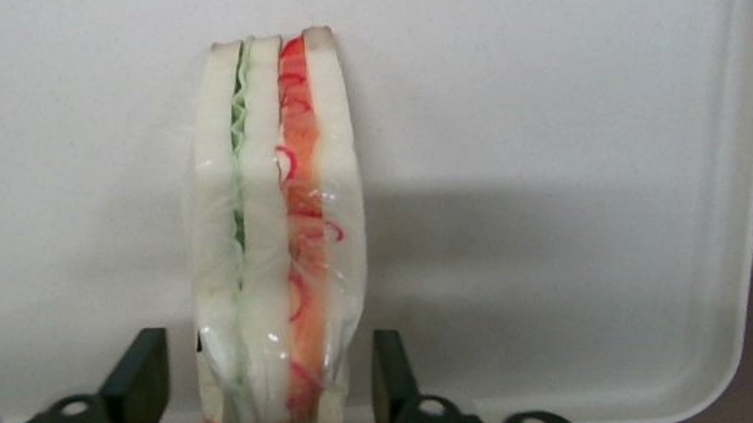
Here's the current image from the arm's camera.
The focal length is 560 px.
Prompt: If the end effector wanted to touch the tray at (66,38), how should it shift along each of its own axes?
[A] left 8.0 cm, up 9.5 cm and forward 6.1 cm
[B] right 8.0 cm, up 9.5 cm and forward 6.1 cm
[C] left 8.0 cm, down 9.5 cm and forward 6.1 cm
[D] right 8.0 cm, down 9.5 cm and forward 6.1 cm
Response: [A] left 8.0 cm, up 9.5 cm and forward 6.1 cm

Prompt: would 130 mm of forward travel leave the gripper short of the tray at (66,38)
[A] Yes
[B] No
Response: [B] No

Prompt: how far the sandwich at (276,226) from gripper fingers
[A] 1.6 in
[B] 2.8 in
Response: [A] 1.6 in

